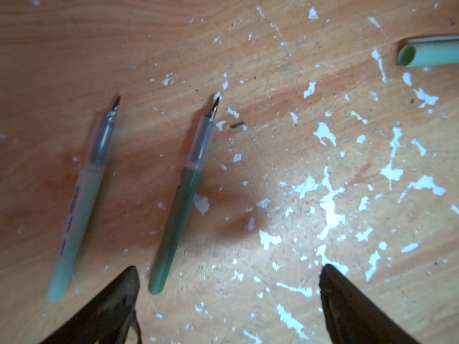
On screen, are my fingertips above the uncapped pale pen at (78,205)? No
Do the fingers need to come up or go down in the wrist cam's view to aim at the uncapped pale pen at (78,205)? Up
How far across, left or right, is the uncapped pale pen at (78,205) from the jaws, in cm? 8.5 cm to the left
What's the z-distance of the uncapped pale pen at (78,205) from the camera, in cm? 11.2 cm
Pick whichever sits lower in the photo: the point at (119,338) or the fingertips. The point at (119,338)
